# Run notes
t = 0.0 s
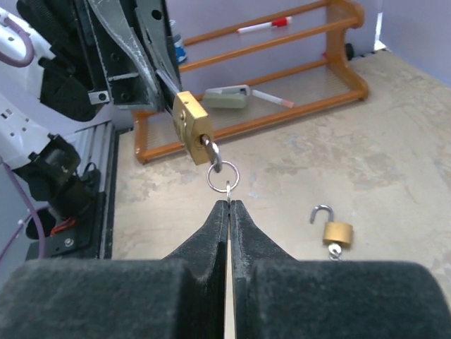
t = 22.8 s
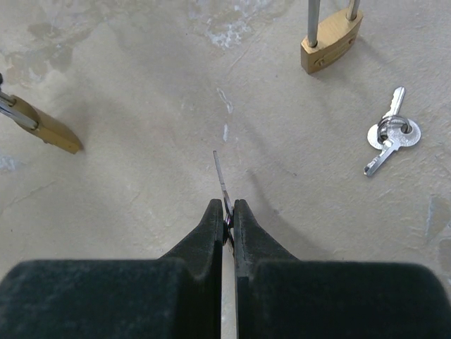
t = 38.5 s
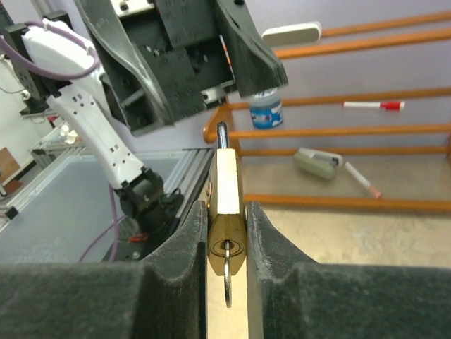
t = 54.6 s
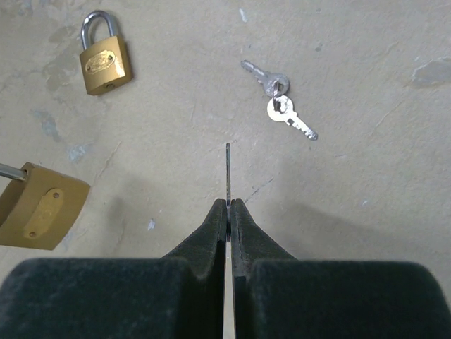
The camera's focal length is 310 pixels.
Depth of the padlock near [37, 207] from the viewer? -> 0.173 m
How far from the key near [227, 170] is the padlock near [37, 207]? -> 0.111 m
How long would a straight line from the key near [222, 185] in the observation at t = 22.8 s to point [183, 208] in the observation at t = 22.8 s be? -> 0.028 m
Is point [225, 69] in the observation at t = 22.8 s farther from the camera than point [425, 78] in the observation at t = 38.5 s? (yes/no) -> No
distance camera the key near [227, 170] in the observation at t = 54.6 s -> 0.193 m
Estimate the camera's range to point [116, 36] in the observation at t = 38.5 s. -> 0.190 m
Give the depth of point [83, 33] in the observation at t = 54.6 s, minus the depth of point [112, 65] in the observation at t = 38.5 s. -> 0.032 m
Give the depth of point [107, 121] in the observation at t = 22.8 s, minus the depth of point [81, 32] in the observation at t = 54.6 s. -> -0.039 m
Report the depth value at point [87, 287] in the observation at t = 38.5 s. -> 0.033 m
